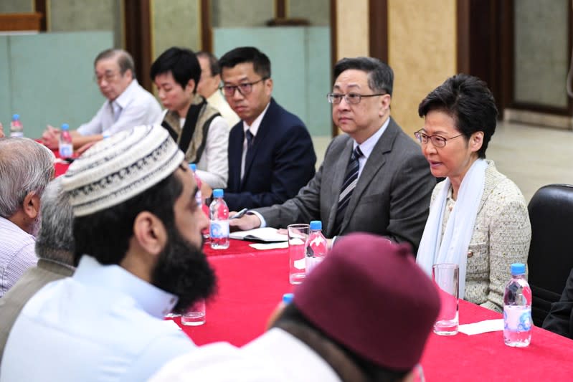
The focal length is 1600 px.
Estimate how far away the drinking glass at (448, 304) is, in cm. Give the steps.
Endpoints: (445, 263), (445, 335)
Physical span ≈ 19.8 cm
Span in the image = 335 - 263 = 72 px
Depth = focal length · physical span / span in the image = 1600 · 19.8 / 72 = 440.0 cm
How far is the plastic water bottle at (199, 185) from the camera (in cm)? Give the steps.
Endpoints: (192, 163), (201, 206)
Physical span ≈ 22.4 cm
Span in the image = √((201 - 192)² + (206 - 163)²) = 44 px
Depth = focal length · physical span / span in the image = 1600 · 22.4 / 44 = 814.5 cm
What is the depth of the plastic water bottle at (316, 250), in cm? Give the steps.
Endpoints: (312, 220), (311, 269)
Physical span ≈ 17.0 cm
Span in the image = √((312 - 311)² + (269 - 220)²) = 49 px
Depth = focal length · physical span / span in the image = 1600 · 17.0 / 49 = 555.1 cm
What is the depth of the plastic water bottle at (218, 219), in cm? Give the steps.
Endpoints: (219, 189), (219, 249)
Physical span ≈ 24.7 cm
Span in the image = 249 - 189 = 60 px
Depth = focal length · physical span / span in the image = 1600 · 24.7 / 60 = 658.7 cm
